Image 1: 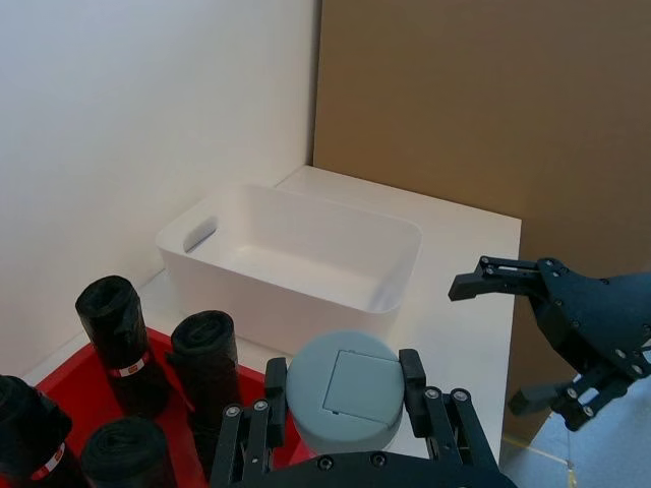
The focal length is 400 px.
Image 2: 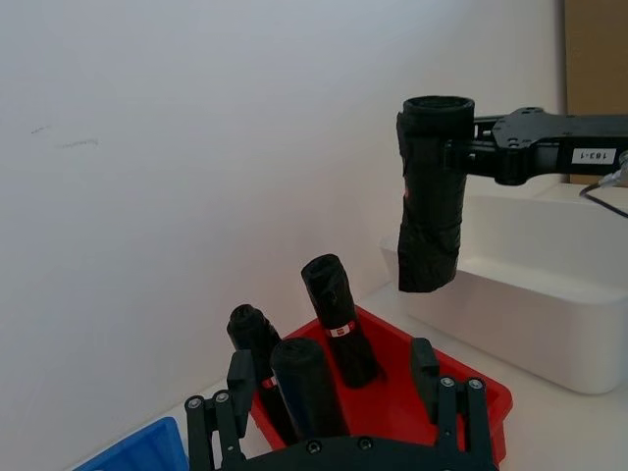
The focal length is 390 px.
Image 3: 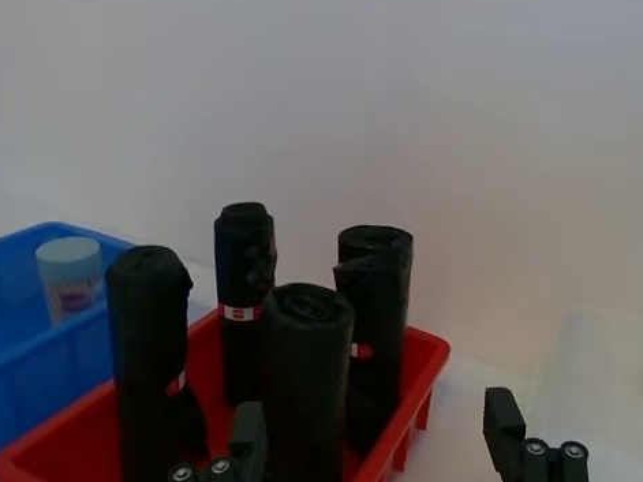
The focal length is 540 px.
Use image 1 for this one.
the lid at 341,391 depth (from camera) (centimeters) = 16.6
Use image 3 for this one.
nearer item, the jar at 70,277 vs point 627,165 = point 627,165
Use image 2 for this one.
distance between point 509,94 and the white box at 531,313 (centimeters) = 52.6
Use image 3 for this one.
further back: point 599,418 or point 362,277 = point 599,418
